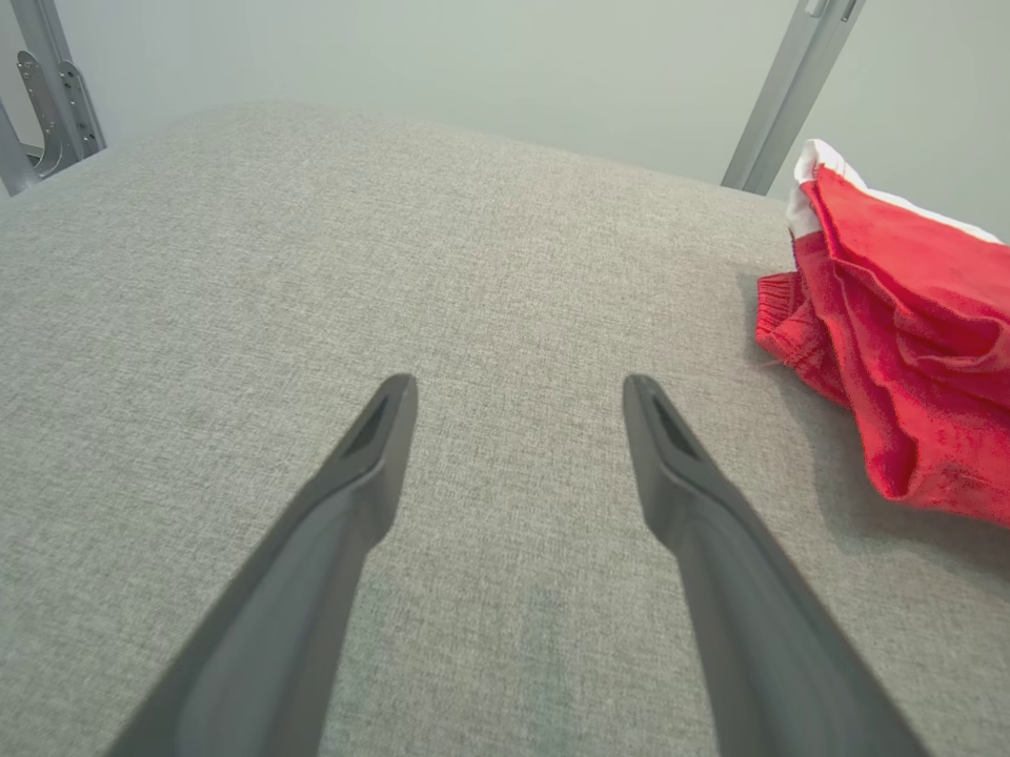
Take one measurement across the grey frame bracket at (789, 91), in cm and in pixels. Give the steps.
True size ≈ 6.9 cm
Opposite edges: (765, 81), (815, 102)
Apparent size = √((815 - 765)² + (102 - 81)²) = 54 px
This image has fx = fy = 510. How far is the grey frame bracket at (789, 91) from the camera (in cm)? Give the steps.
Distance from the camera = focal length × true size / apparent size = 510 × 6.9 / 54 = 65.2 cm
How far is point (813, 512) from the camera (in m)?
0.179
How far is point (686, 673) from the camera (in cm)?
14.1
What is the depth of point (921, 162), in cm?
64.6
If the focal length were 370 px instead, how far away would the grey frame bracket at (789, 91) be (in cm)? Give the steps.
Distance from the camera = focal length × true size / apparent size = 370 × 6.9 / 54 = 47.3 cm
